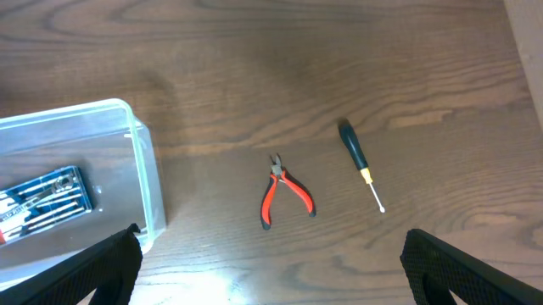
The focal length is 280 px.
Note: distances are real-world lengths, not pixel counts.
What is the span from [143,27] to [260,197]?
33.2 cm

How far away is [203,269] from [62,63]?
384 millimetres

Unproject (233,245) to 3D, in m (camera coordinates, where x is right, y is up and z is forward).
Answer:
(-0.053, -0.140, 0.409)

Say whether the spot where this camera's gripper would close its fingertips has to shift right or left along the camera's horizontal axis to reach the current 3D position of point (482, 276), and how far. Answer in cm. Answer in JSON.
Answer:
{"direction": "right", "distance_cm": 5.0}

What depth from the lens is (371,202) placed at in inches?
17.08

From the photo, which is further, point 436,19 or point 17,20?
point 436,19

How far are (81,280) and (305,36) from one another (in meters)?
0.470

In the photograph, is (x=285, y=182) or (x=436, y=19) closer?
(x=285, y=182)

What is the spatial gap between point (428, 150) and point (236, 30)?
1.233 feet

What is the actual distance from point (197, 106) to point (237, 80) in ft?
0.255

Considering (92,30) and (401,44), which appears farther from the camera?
(401,44)

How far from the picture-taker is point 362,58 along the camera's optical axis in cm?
46.7

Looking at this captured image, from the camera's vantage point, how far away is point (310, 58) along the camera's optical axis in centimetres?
45.9

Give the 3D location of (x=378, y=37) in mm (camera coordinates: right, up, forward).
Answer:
(190, 197, 475)

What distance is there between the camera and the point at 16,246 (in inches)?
15.15

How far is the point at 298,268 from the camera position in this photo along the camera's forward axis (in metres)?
0.411

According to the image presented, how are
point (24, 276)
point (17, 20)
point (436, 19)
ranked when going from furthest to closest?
1. point (436, 19)
2. point (17, 20)
3. point (24, 276)

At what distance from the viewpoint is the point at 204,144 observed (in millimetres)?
425

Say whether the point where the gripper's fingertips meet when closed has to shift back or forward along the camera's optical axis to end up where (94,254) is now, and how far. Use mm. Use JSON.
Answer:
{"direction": "back", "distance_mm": 23}

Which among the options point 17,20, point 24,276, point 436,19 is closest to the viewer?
point 24,276

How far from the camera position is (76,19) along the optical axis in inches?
17.19

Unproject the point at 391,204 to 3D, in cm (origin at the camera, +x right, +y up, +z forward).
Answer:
(19.5, -8.5, 43.6)

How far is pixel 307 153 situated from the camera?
43.6 centimetres

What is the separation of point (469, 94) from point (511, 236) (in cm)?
24.5

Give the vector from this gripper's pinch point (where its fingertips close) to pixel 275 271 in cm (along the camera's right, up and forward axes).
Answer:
(0.9, -14.4, 31.3)

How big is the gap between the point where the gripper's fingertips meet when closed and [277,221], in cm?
33.2

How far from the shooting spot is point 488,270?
67 millimetres
